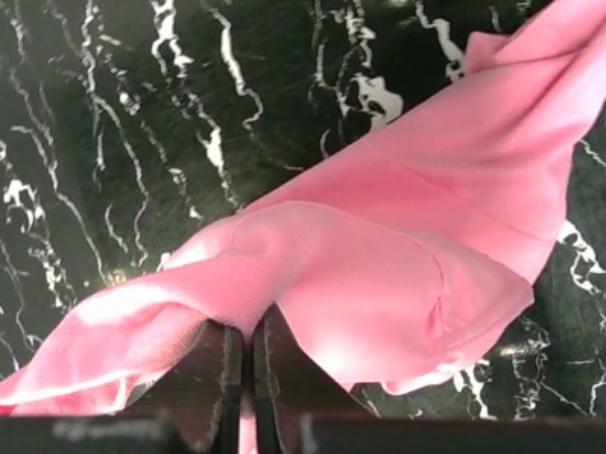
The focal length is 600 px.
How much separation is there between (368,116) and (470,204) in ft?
0.297

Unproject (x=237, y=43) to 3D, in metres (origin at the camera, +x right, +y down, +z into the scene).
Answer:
(-0.047, -0.131, 0.421)

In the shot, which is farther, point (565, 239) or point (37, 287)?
point (37, 287)

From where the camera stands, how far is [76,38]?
0.450m

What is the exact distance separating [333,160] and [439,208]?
74mm

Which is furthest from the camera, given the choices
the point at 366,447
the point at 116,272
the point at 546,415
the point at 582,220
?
the point at 116,272

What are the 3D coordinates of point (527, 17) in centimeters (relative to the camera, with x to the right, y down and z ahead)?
(13.7, -12.9, 37.6)

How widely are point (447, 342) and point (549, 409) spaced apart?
0.705 feet

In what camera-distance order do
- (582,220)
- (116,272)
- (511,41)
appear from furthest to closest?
(116,272) → (582,220) → (511,41)

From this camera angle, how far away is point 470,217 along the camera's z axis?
383 millimetres

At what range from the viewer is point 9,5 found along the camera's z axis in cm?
45.8

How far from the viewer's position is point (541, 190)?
0.376 m

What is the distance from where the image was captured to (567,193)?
1.288 ft

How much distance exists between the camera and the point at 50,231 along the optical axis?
1.621 ft

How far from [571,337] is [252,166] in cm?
24.9

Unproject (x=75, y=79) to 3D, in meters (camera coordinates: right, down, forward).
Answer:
(-0.181, -0.117, 0.458)

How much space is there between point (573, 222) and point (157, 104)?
0.303 m

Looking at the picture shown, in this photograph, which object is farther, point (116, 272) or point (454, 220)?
point (116, 272)

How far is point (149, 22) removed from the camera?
1.422 ft

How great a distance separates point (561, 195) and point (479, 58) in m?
0.099

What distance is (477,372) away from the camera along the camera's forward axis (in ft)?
1.417

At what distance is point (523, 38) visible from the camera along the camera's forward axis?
364 mm

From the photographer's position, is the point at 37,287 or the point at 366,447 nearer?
the point at 366,447
